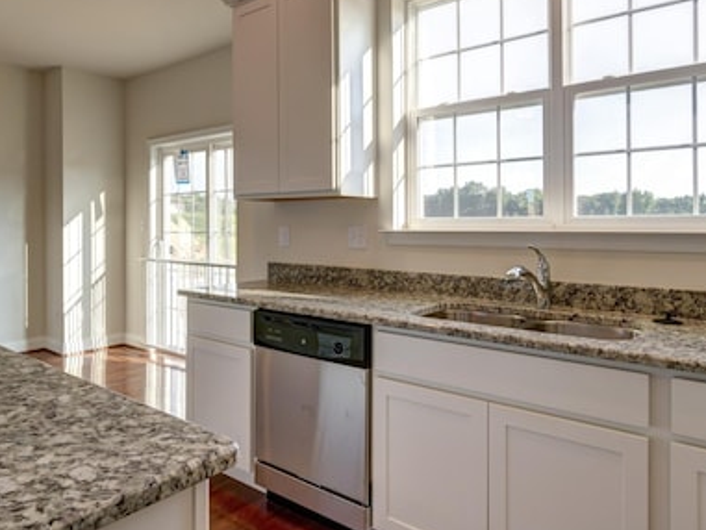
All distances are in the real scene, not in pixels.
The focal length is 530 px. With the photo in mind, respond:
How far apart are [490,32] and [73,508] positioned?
2418mm

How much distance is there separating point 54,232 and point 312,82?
3.51m

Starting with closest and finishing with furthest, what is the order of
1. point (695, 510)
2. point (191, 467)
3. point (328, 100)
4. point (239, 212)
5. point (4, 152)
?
point (191, 467) < point (695, 510) < point (328, 100) < point (239, 212) < point (4, 152)

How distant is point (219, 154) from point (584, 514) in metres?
3.70

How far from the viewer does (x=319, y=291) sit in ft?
8.70

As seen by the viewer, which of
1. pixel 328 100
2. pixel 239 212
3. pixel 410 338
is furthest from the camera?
pixel 239 212

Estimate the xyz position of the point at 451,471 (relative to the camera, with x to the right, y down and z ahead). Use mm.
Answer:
(323, 673, 1812)

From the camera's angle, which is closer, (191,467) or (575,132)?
(191,467)

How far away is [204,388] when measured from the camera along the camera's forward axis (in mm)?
2621

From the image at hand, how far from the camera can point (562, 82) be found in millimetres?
2151

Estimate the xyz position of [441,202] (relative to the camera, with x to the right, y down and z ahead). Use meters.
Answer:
(0.43, -0.31, 2.57)

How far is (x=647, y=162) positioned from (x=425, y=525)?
1.57 m

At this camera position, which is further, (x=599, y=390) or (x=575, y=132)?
(x=575, y=132)

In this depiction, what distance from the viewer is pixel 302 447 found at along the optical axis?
7.36 feet

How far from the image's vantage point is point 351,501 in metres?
2.10

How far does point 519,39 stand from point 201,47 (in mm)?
2842

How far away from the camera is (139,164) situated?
498 cm

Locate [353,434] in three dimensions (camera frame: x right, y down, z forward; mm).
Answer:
(-1, 633, 2065)

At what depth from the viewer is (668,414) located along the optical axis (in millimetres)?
1414

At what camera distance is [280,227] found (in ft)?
10.4

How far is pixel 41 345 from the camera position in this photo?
505cm

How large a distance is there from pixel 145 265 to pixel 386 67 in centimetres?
341

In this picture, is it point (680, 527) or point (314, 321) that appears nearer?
point (680, 527)
